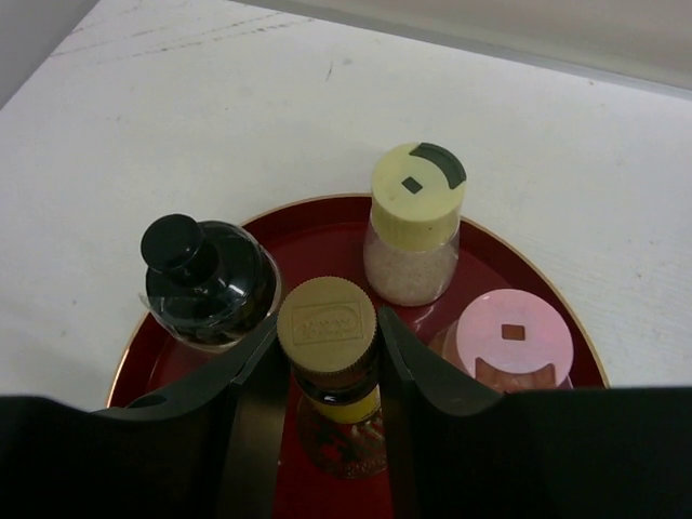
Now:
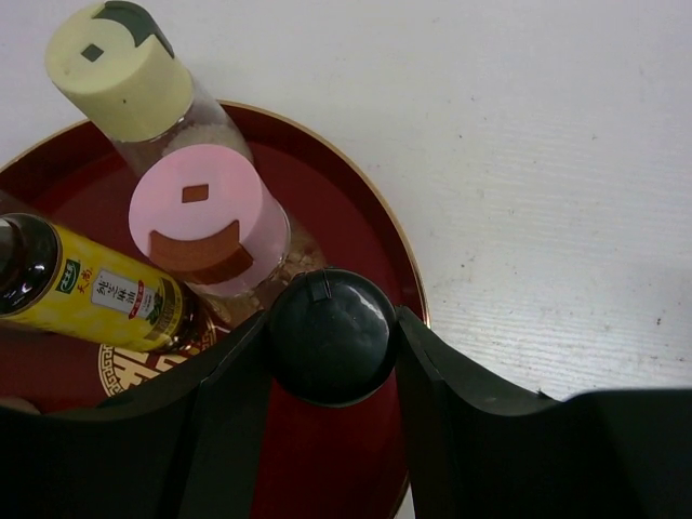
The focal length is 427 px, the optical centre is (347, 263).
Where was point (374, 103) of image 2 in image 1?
[561, 229]
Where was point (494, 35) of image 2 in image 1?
[675, 187]
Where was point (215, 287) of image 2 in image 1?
hidden
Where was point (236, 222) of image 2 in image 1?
[550, 365]
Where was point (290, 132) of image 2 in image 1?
[496, 247]
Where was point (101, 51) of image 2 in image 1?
[420, 186]
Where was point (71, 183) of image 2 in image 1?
[282, 246]
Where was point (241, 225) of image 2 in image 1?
[556, 369]
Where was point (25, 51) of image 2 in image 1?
[246, 119]
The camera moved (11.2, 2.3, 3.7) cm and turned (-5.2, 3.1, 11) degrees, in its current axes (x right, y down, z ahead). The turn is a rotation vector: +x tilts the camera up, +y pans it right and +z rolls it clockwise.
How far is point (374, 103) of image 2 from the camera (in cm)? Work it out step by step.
Same point in image 1: (561, 229)
Lens distortion: small
Without the rotation = (561, 229) rotated by (5.2, -3.1, -11) degrees = (522, 153)
Shift in x = 522 - 374 = 148 px
Pixels from centre = 522 - 347 = 175 px
Depth = (focal length * move right - pixels from centre * move ahead) / shift = (427 * 11.2 - 175 * 3.7) / 148 = (4782.4 - 647.5) / 148 = 4134.9 / 148 = 27.9 cm
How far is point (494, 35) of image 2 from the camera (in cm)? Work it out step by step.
Same point in image 1: (675, 187)
Lens distortion: small
Without the rotation = (675, 187) rotated by (5.2, -3.1, -11) degrees = (624, 91)
Shift in x = 624 - 494 = 130 px
Pixels from centre = 624 - 347 = 277 px
Depth = (focal length * move right - pixels from centre * move ahead) / shift = (427 * 11.2 - 277 * 3.7) / 130 = (4782.4 - 1024.9) / 130 = 3757.5 / 130 = 28.9 cm
